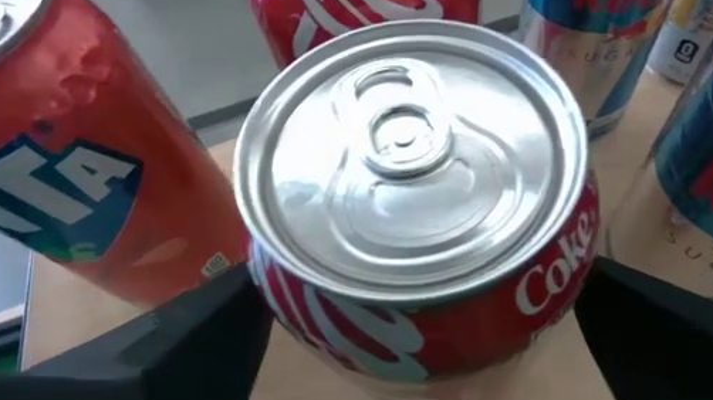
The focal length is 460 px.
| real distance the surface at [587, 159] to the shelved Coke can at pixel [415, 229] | 27 mm |
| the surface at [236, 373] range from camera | 85 mm |
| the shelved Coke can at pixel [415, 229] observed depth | 65 mm |
